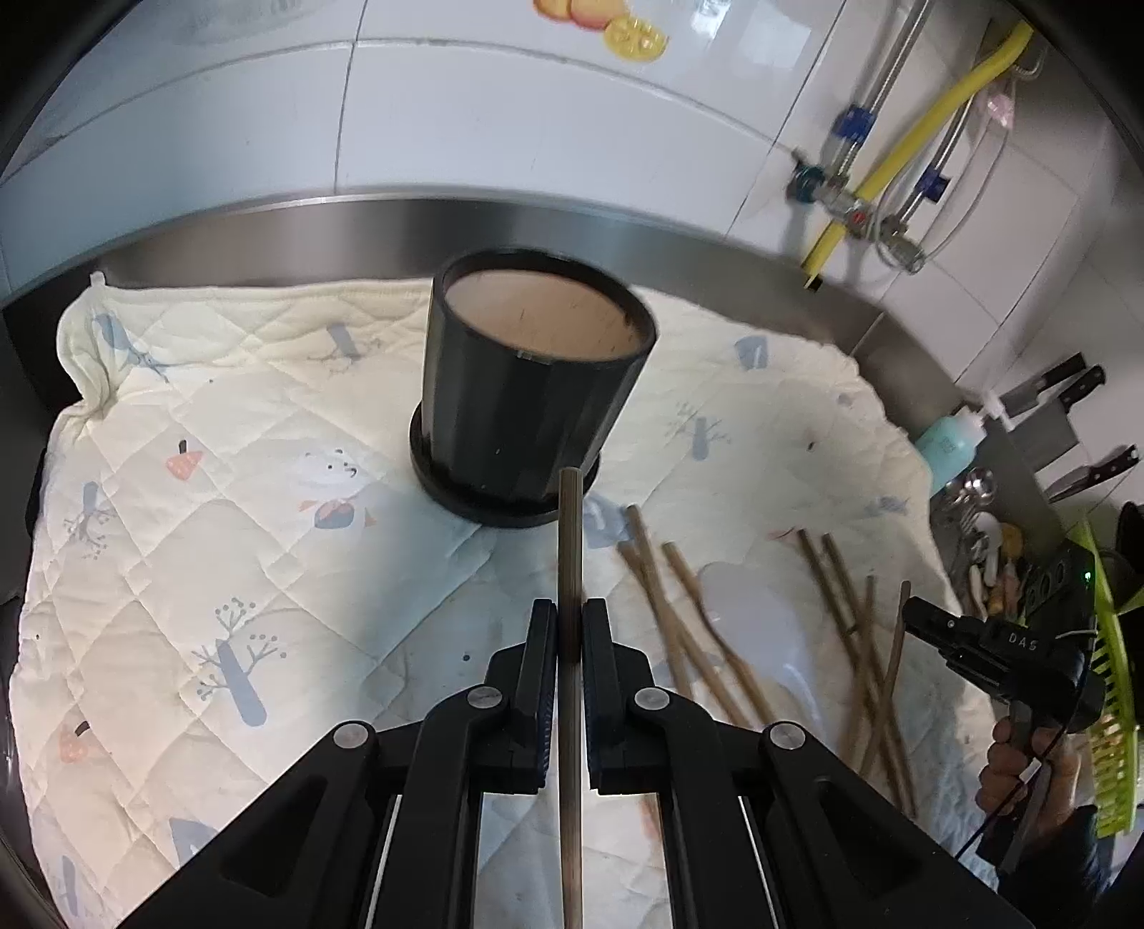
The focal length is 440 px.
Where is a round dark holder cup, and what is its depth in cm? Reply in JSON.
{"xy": [502, 417], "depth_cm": 17.5}
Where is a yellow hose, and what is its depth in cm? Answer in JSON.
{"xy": [836, 234], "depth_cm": 33.8}
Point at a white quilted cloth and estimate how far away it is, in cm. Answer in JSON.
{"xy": [248, 575], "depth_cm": 17.1}
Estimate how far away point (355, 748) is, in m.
0.057
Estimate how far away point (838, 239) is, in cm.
34.3
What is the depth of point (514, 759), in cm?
6.4
